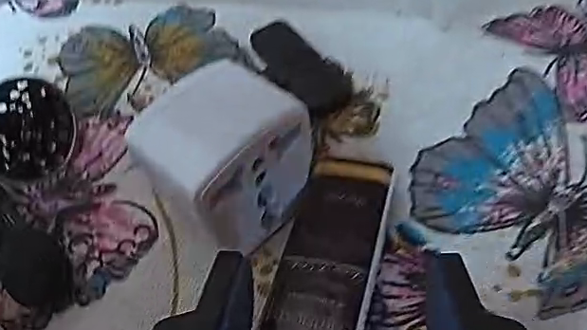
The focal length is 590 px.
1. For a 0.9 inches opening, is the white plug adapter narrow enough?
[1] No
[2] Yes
[1]
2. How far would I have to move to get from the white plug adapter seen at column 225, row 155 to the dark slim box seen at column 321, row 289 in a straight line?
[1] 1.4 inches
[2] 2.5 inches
[1]
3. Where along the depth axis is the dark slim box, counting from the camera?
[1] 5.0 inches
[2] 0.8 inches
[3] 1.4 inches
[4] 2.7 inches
[1]
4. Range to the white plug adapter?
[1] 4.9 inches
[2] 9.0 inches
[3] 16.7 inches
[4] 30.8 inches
[1]
